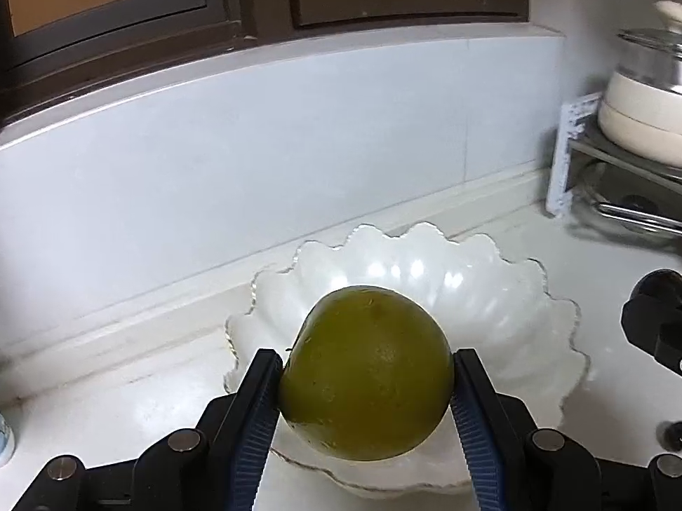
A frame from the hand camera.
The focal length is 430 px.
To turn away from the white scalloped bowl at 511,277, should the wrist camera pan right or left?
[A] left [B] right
[A] left
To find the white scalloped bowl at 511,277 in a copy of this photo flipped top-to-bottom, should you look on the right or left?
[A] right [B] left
[A] right
